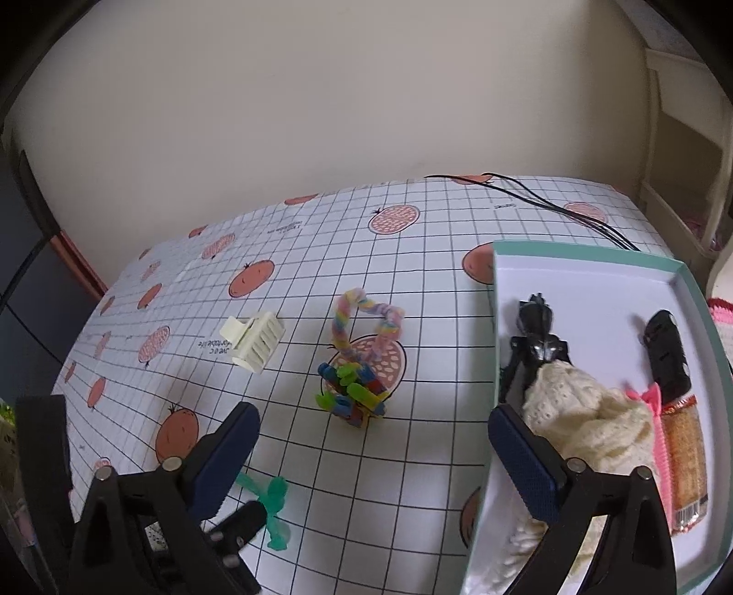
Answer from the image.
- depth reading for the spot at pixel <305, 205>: 43.4 centimeters
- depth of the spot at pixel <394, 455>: 16.7 centimeters
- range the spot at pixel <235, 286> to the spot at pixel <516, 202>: 38.5 centimeters
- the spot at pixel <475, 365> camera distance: 19.2 centimeters
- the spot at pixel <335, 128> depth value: 39.4 centimeters
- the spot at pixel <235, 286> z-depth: 33.8 centimeters
